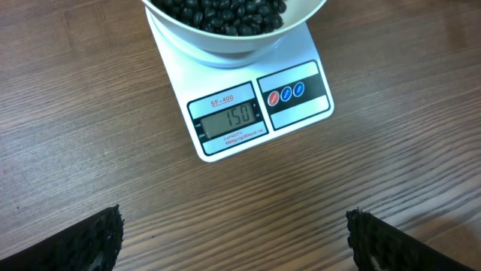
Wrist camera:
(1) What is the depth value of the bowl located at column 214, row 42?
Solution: Approximately 16.9 centimeters
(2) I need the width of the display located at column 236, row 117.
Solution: Approximately 2.0 centimeters
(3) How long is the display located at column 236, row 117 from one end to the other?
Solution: Approximately 5.1 centimeters
